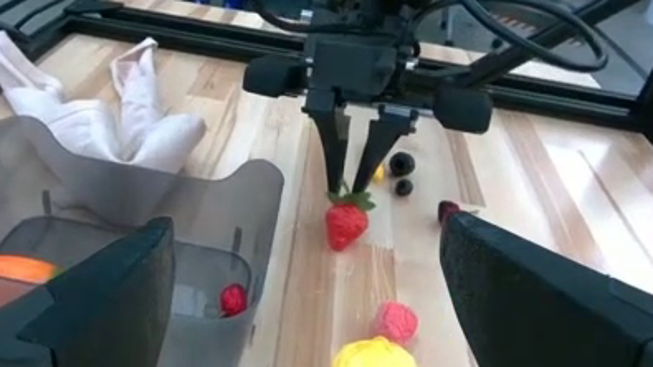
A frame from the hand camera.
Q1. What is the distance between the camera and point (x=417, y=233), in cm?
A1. around 45.5 centimetres

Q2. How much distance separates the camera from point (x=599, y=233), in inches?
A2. around 20.0 inches

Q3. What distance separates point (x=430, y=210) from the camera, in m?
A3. around 0.485 metres

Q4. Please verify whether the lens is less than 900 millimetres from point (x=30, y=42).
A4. yes

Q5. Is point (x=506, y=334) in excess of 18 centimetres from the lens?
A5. no

